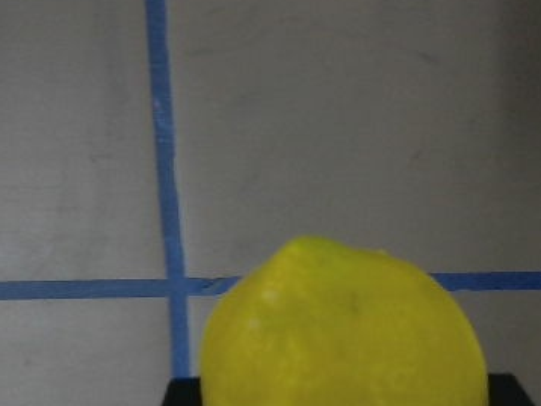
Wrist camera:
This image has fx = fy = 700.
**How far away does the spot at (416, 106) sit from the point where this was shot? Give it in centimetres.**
around 33.9 cm

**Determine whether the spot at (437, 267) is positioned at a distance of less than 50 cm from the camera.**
yes

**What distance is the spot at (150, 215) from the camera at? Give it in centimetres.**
around 35.9 cm

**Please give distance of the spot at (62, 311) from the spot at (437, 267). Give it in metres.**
around 0.196 m

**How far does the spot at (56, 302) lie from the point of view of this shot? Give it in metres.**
around 0.374 m

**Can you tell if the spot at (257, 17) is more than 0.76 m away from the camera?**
no

